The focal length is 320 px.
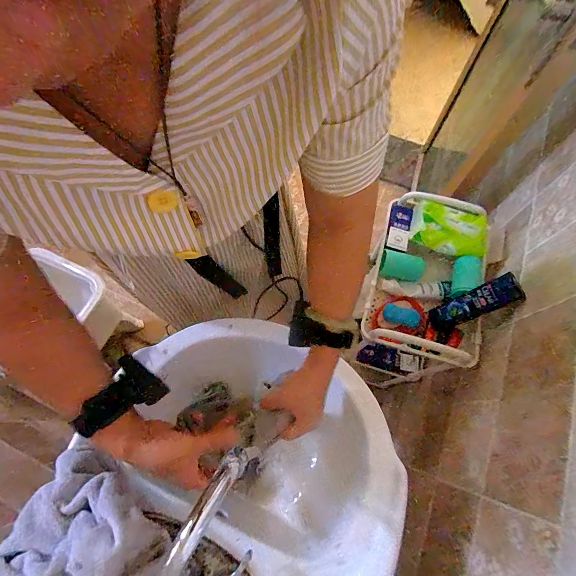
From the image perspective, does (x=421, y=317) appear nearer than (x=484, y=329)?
No

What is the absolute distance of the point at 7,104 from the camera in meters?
0.172

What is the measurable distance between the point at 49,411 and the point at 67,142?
88.4cm

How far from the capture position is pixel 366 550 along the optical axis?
0.431 m

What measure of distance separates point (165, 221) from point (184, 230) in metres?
0.019

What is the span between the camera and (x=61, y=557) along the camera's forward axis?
33.9 centimetres

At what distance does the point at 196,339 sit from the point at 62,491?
0.269 metres

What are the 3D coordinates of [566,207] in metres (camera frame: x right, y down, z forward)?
(0.525, -0.151, 0.599)

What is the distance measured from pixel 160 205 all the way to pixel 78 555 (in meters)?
0.368

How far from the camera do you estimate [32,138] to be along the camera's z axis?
186 mm

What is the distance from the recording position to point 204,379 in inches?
22.22

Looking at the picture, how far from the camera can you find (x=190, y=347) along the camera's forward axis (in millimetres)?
574

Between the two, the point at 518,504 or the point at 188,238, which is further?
the point at 518,504

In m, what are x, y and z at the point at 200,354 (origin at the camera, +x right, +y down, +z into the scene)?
(-0.158, 0.120, 0.576)

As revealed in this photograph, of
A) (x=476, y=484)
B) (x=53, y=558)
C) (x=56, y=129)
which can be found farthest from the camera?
(x=476, y=484)

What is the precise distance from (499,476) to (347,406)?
0.236 m

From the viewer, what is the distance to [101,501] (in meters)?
0.371

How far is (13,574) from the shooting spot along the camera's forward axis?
340 millimetres

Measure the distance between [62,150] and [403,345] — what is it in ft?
2.146

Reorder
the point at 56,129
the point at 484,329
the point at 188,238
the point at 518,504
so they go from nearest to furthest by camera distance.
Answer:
1. the point at 56,129
2. the point at 188,238
3. the point at 518,504
4. the point at 484,329

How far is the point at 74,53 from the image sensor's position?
0.176 m

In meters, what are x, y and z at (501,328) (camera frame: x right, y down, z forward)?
(0.418, 0.080, 0.625)

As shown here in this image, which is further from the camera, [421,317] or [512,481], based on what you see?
[421,317]
